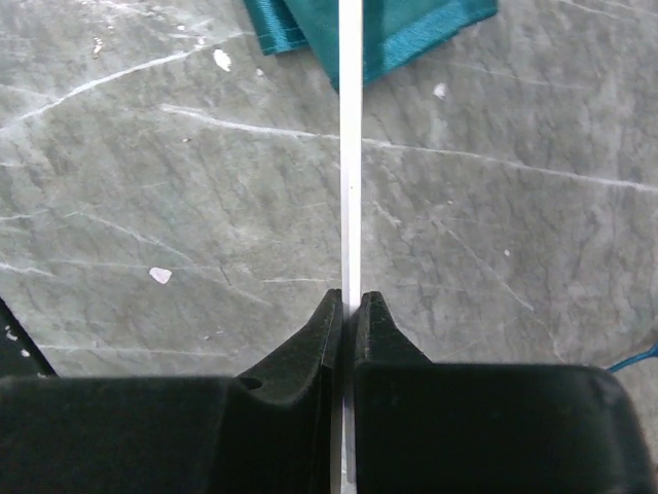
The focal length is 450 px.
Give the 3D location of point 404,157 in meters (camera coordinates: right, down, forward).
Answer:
(0.037, -0.043, 0.211)

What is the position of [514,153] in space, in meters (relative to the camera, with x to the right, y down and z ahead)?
(0.093, -0.047, 0.215)

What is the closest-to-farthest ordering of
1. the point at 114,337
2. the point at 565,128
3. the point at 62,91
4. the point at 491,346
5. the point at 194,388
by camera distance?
the point at 194,388
the point at 62,91
the point at 565,128
the point at 114,337
the point at 491,346

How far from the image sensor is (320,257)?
232mm

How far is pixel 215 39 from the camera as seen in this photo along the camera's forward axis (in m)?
0.184

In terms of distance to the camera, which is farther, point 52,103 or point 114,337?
point 114,337

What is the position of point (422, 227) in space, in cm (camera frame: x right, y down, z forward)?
(4.9, -1.0, 22.9)

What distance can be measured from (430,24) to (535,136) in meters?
0.097

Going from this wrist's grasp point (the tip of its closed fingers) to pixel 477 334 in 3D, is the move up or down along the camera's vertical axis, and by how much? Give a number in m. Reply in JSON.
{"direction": "down", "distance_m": 0.036}

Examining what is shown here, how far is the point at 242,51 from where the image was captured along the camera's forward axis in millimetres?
186

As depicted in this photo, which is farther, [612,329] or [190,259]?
[612,329]

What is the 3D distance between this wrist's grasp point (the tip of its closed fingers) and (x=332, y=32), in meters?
0.092

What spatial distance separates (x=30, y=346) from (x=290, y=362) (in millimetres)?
211

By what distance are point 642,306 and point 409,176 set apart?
0.607 feet

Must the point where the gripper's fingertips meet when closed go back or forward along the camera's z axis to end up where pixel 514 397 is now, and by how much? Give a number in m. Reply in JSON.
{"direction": "back", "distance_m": 0.117}

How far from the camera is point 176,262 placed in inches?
8.91

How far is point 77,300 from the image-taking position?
0.756 feet

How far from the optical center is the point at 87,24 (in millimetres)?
178

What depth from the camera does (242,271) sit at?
23.1cm

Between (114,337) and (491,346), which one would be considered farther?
(491,346)

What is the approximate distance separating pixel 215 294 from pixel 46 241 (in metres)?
0.078

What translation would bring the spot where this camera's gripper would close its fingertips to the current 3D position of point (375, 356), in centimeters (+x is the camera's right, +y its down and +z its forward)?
(0.0, 0.4, -6.1)

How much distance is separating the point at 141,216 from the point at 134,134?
3.8 centimetres

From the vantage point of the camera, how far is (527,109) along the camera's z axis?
205 mm

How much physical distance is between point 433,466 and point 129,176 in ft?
0.673

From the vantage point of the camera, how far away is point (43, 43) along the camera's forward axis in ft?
0.593

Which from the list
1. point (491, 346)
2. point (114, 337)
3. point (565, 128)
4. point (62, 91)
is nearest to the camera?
point (62, 91)
